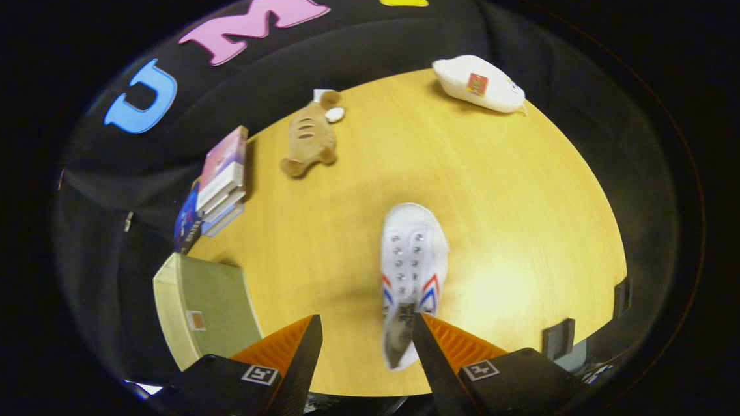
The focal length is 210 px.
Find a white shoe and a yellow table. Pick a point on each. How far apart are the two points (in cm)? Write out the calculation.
White shoe: pixel (413, 253), depth ≈ 24.7 cm
Yellow table: pixel (518, 207), depth ≈ 25.6 cm
Difference in the image plane ≈ 18.1 cm
Depth difference = 25.6 − 24.7 = 0.9 cm
Distance = √(difference in the image plane² + depth difference²) = √(18.1² + 0.9²) = 18.1 cm
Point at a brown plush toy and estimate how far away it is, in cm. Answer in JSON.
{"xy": [311, 136], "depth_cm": 37.9}
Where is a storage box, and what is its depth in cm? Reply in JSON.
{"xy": [212, 307], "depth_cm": 28.8}
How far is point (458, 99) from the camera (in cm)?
33.9
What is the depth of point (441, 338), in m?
0.10
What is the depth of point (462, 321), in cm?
25.0
